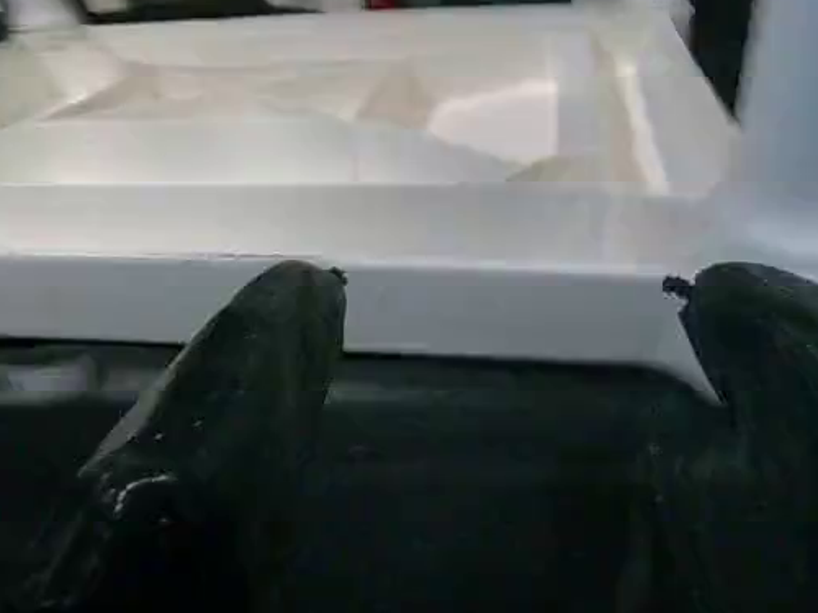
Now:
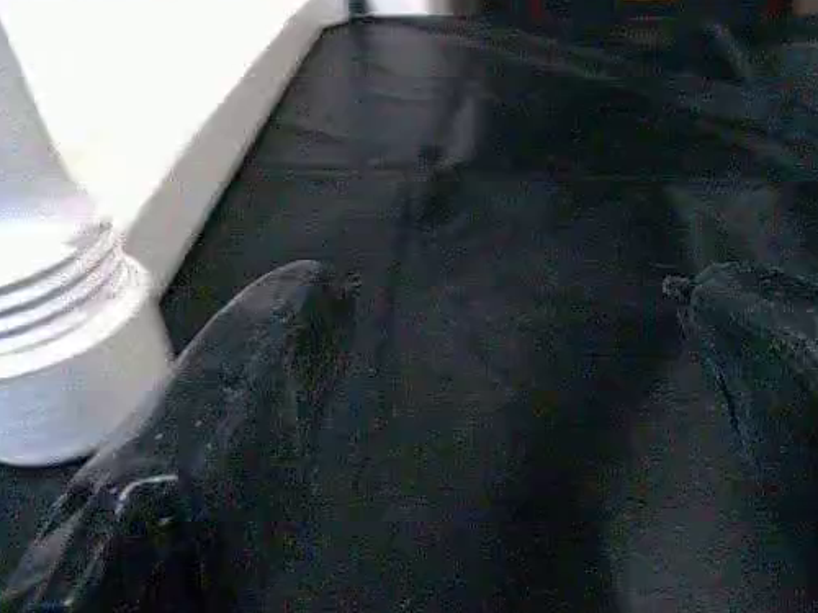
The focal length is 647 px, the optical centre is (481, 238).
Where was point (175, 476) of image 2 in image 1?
on the gripper
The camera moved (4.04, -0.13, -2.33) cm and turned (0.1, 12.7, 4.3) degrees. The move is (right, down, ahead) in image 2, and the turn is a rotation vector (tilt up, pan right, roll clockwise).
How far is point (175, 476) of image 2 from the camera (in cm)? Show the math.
In image 1: it moves with the camera, so can't triangulate
Depth ~ 6.1 cm
